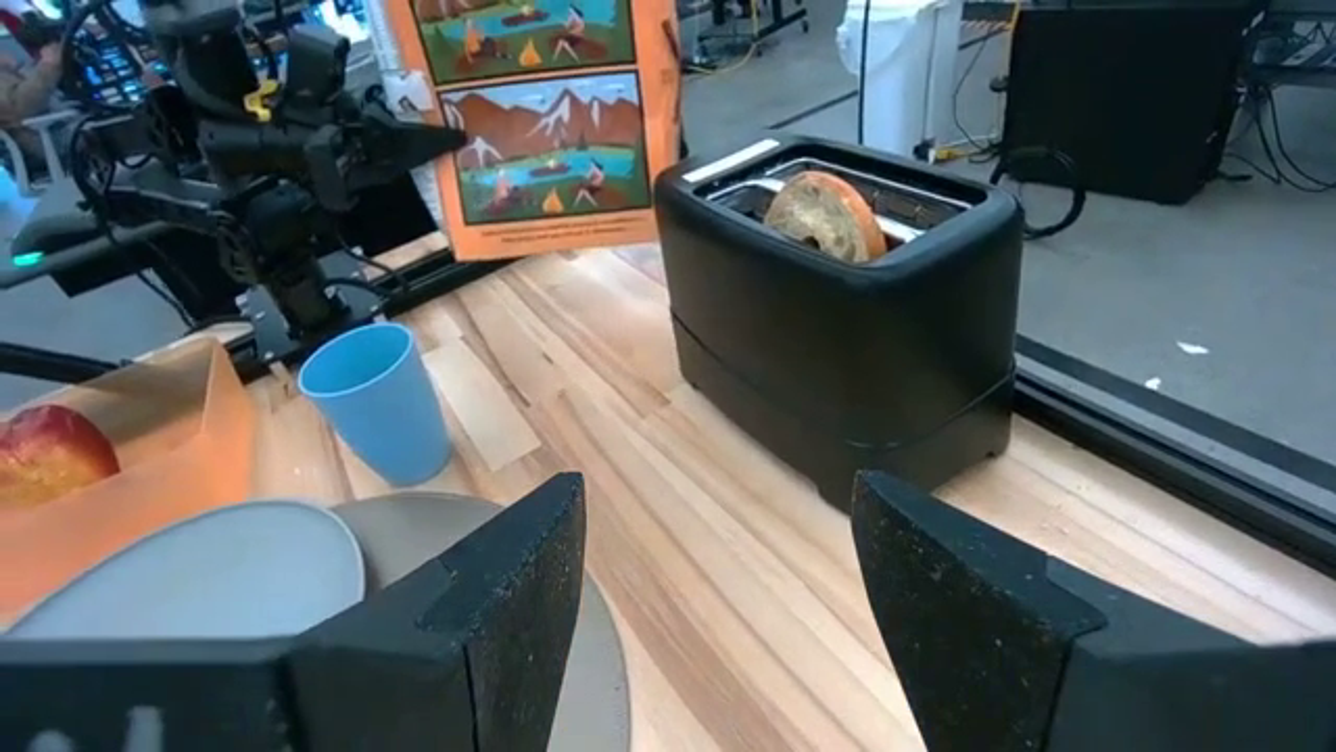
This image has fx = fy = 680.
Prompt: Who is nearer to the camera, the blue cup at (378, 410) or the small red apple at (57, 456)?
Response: blue cup

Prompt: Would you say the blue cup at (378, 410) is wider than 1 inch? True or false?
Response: True.

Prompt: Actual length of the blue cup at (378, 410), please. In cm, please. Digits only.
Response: 11.7

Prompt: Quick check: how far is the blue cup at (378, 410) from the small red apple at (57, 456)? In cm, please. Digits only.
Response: 28.5

